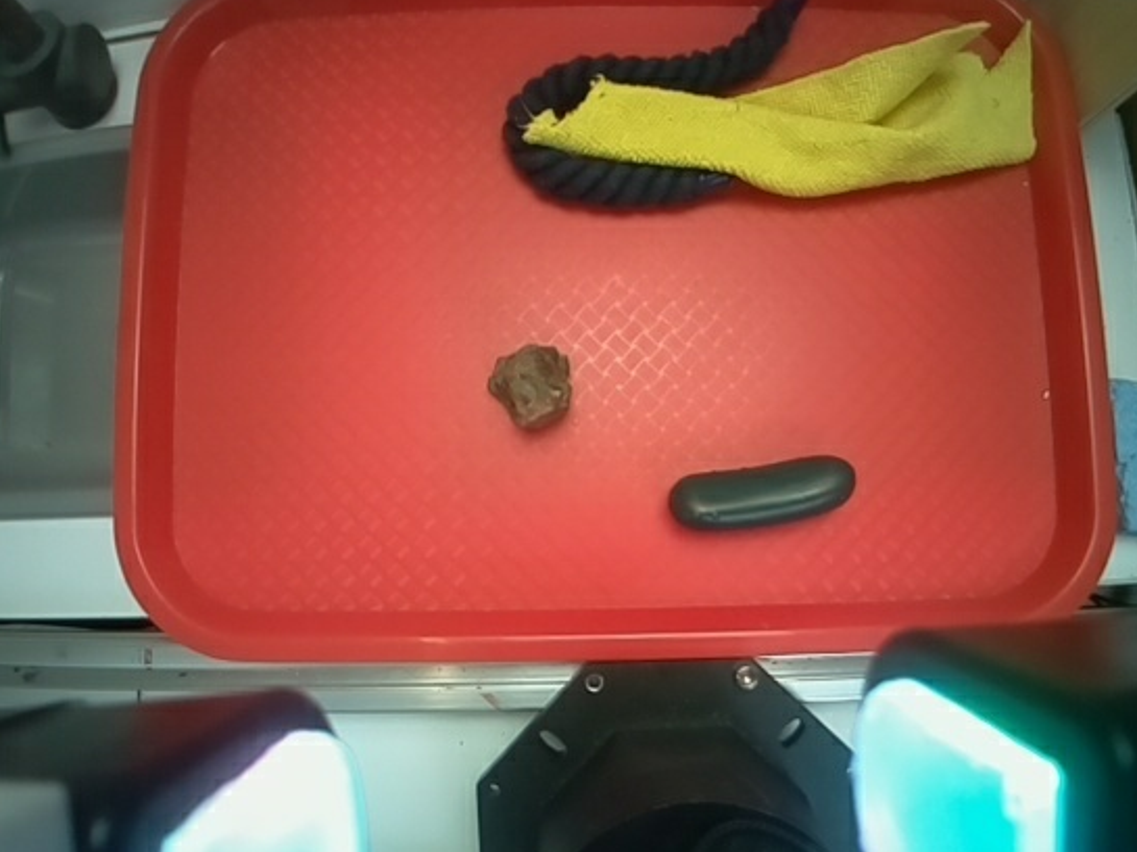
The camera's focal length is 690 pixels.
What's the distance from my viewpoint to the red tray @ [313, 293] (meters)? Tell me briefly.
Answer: In this image, the depth of the red tray @ [313, 293] is roughly 0.290 m.
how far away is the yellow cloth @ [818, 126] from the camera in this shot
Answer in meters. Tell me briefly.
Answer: The yellow cloth @ [818, 126] sits 0.278 m from the camera.
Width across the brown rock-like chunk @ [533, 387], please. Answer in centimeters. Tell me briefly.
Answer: Width-wise, the brown rock-like chunk @ [533, 387] comes in at 3.1 cm.
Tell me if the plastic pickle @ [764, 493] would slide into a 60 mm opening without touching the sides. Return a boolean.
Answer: true
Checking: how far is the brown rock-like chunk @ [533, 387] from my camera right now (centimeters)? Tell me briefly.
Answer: Measured from the camera, the brown rock-like chunk @ [533, 387] is 26.5 cm away.
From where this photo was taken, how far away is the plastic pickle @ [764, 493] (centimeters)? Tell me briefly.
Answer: Seen from the camera, the plastic pickle @ [764, 493] lies at a depth of 27.1 cm.
